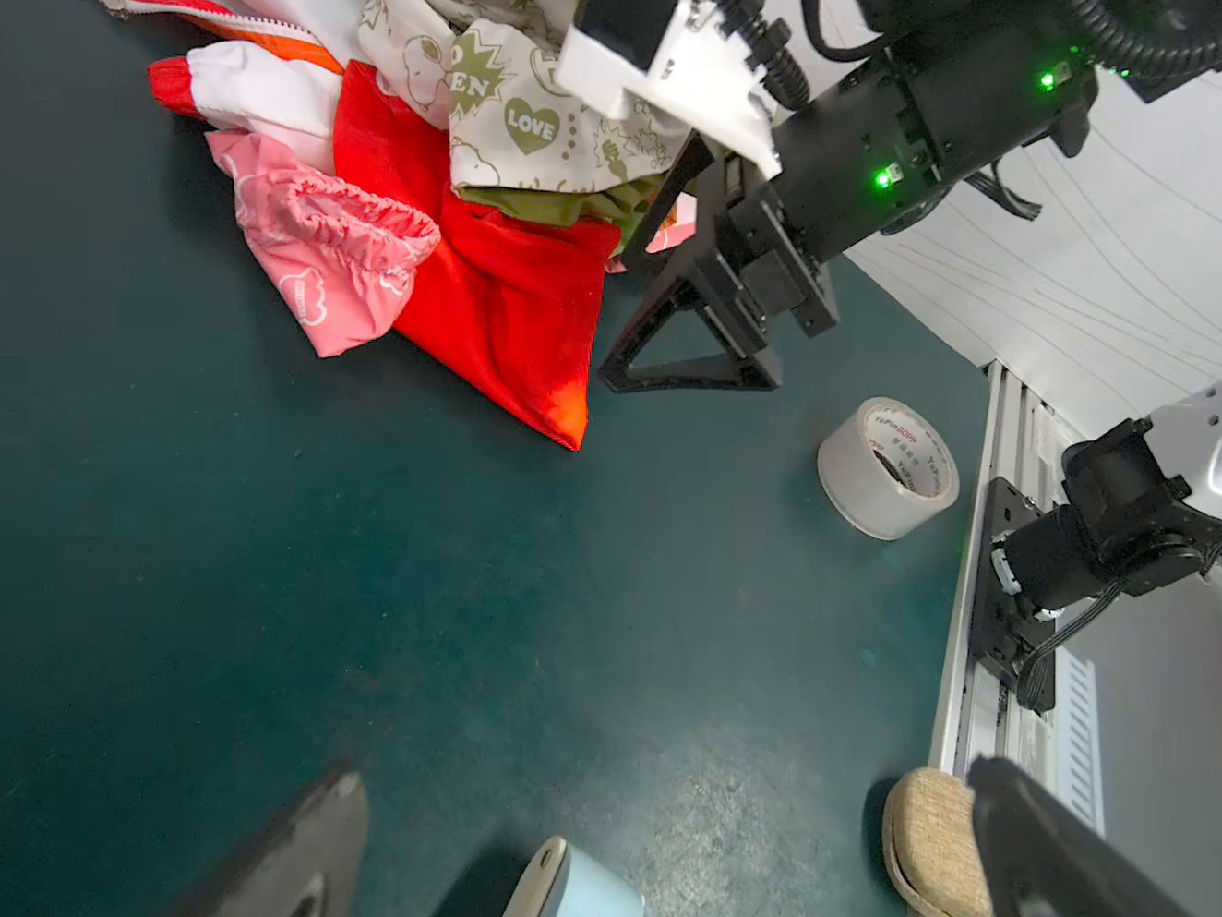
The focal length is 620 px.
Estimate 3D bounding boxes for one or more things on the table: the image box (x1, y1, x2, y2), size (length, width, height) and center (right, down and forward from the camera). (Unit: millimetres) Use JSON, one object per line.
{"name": "pink drawstring pouch", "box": [207, 130, 440, 358], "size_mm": [131, 50, 72], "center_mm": [-157, -106, 324]}

